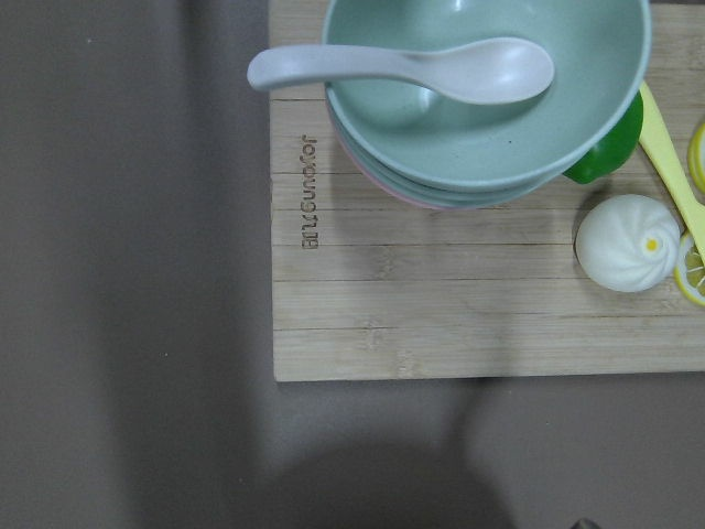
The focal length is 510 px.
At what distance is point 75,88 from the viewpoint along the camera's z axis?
1.043 feet

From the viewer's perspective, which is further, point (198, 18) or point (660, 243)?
point (198, 18)

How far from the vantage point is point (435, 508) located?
1.108 ft

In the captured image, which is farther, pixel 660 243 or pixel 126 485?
pixel 126 485

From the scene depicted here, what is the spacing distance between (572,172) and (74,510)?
14.73 inches

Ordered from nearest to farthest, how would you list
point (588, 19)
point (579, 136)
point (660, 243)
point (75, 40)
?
1. point (579, 136)
2. point (588, 19)
3. point (660, 243)
4. point (75, 40)

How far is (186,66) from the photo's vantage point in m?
0.320

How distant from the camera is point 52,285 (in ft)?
1.057

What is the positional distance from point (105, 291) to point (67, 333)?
0.118ft

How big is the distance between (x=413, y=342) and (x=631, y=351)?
0.470ft

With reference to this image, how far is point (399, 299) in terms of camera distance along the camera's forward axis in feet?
1.050

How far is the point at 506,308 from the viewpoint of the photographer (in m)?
0.325

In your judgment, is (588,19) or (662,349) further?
(662,349)

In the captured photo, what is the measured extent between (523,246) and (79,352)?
0.953 ft

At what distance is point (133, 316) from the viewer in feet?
1.066

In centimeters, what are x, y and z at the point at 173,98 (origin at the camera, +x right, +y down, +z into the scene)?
(-11.3, -10.3, 32.1)

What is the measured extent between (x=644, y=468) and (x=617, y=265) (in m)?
0.151

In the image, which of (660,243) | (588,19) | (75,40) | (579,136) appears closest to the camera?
(579,136)

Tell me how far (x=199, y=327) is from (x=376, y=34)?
204 millimetres

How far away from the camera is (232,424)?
1.084 ft

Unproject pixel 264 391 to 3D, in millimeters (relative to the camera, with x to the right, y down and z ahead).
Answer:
(-58, 84, 330)

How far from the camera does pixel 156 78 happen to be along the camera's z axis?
0.320 meters

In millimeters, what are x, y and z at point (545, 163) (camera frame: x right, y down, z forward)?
(78, -40, 207)
